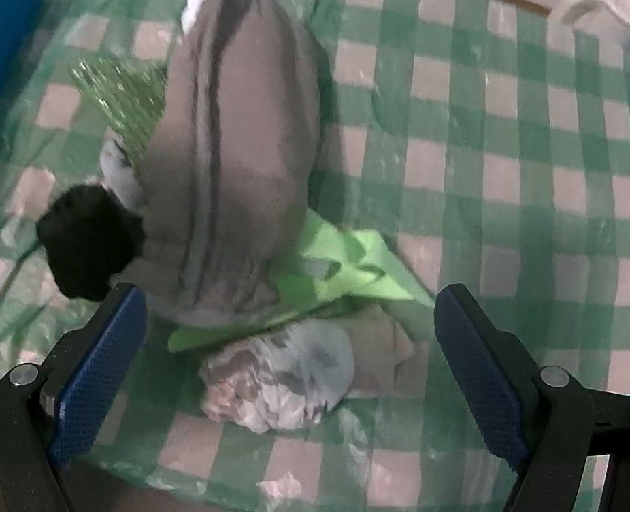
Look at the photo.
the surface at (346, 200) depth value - 27 centimetres
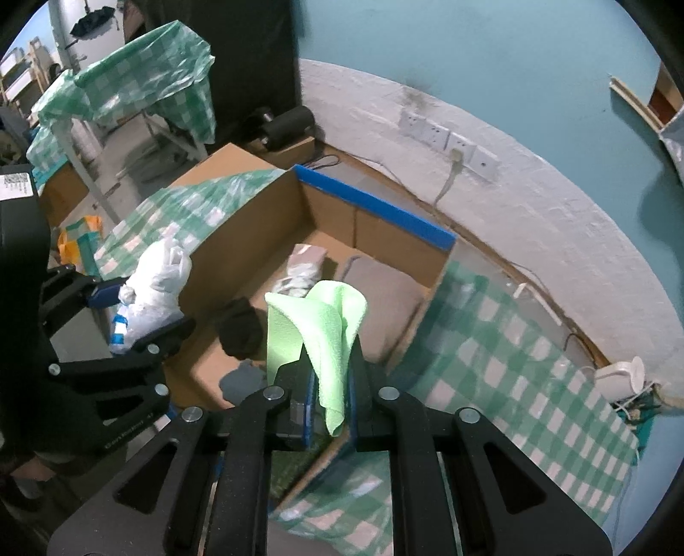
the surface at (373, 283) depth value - 32 centimetres
